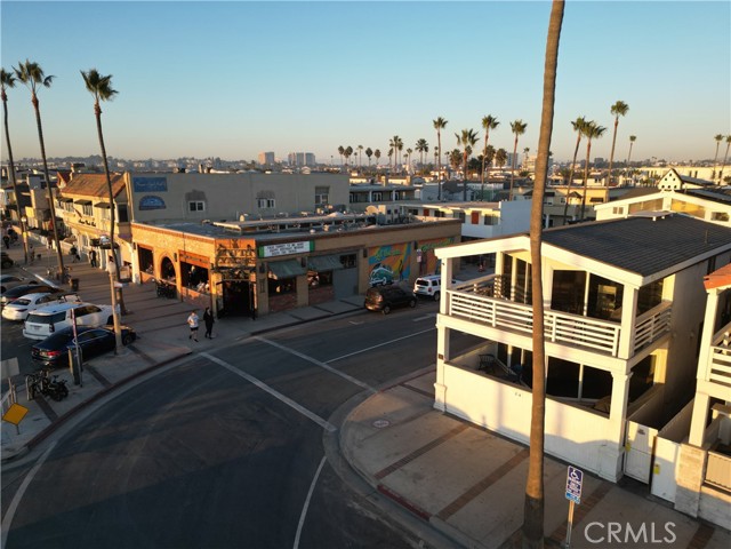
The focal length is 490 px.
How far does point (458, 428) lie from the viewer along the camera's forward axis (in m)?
15.3

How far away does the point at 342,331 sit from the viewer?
26.0m

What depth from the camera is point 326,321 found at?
27.9 metres

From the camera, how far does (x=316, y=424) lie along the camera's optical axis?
15820 mm

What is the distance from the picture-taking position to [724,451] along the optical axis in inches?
506

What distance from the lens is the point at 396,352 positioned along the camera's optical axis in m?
22.5

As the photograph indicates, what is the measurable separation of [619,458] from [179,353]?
58.9 feet

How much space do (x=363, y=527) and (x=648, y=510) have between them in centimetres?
658

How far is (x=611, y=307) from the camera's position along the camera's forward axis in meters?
15.1

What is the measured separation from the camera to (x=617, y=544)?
10.3 metres

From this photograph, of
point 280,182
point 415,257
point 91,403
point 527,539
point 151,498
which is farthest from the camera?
point 280,182

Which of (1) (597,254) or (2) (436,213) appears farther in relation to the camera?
(2) (436,213)

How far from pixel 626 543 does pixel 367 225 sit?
2945 centimetres

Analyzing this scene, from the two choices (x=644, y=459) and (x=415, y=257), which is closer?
(x=644, y=459)

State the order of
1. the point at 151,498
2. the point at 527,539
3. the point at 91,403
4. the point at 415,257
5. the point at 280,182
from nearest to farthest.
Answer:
the point at 527,539 → the point at 151,498 → the point at 91,403 → the point at 415,257 → the point at 280,182

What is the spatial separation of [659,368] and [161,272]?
101 ft

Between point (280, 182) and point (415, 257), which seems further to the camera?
point (280, 182)

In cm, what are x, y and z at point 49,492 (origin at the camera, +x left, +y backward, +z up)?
(790, -1226, -544)

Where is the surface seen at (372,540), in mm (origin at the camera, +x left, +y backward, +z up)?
(-160, -10547, -5716)

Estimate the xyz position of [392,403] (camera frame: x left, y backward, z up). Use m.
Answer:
(-0.94, -17.19, -4.51)

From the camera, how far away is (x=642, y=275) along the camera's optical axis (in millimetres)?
11844

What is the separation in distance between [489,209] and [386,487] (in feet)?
128

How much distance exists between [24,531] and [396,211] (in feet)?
126
